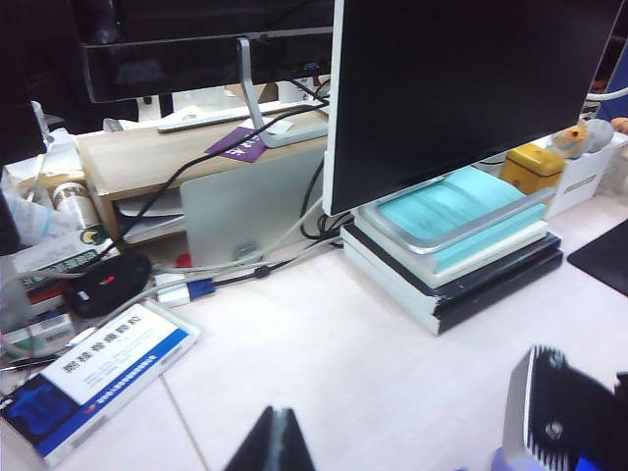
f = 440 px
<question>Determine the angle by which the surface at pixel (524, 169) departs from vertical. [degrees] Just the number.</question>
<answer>4</answer>
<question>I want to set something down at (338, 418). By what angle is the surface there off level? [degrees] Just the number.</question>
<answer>0</answer>
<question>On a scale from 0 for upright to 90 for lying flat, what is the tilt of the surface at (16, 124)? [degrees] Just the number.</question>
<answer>6</answer>
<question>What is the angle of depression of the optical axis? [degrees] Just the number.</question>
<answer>36</answer>
